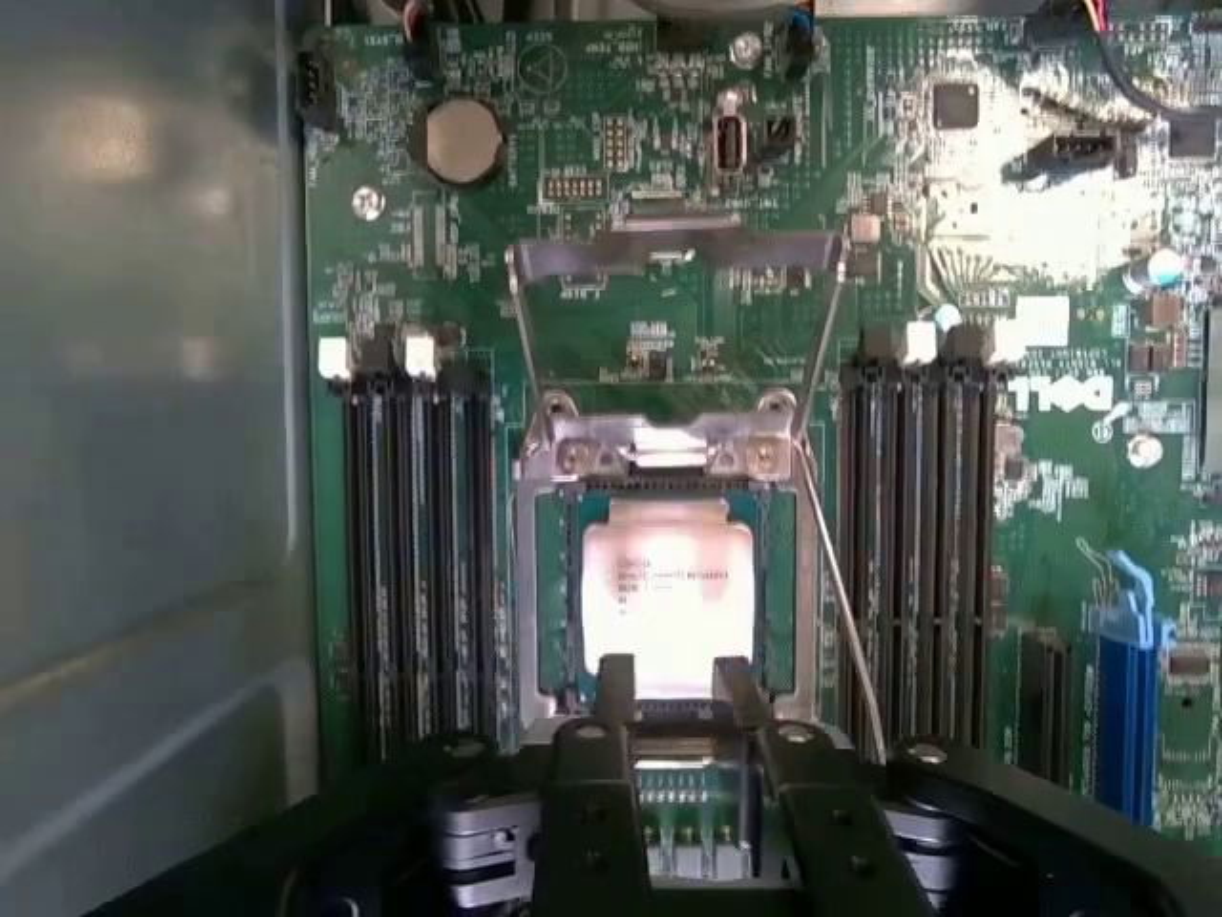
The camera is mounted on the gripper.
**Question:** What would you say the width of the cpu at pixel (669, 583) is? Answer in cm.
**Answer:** 4.3 cm, roughly.

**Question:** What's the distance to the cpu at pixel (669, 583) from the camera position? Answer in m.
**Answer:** I'd say 0.184 m.

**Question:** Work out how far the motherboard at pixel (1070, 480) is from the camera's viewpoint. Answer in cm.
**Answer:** Maybe 18.9 cm.

